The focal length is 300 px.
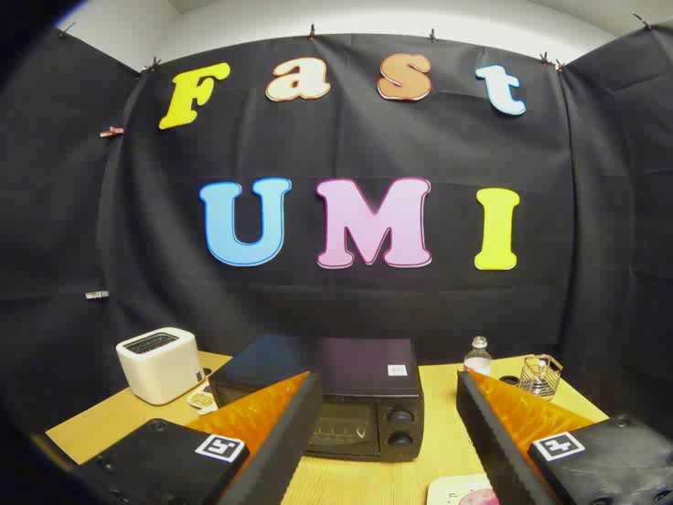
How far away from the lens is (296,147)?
934 millimetres

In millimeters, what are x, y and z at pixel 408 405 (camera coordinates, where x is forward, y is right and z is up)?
(345, 87, -237)

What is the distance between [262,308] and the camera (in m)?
0.936

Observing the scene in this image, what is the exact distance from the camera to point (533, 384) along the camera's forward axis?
0.498 metres

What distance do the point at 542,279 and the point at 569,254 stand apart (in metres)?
0.173

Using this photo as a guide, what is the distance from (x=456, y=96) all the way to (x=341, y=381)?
1100 millimetres

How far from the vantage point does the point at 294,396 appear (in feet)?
0.375

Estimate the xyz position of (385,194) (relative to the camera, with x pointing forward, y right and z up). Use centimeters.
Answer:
(92.1, 15.1, 21.1)

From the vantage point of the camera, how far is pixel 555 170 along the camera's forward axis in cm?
88.9

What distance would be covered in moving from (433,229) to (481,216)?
17.8cm

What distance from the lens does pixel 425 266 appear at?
916 mm

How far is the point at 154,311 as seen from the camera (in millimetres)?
941

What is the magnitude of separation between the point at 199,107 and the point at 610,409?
2069 millimetres

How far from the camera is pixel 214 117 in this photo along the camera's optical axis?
952 millimetres

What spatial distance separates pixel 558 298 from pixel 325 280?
2.870 ft

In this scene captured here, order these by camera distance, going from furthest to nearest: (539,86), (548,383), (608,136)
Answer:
1. (539,86)
2. (608,136)
3. (548,383)

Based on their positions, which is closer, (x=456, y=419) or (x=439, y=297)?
(x=456, y=419)

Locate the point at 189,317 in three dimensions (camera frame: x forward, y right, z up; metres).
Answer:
(0.940, -0.522, -0.255)

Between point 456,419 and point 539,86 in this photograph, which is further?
point 539,86

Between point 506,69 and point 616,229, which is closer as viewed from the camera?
point 616,229

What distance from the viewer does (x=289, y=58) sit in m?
0.935

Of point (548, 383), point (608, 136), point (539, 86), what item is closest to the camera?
point (548, 383)

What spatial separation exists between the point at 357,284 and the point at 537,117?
103.3 centimetres
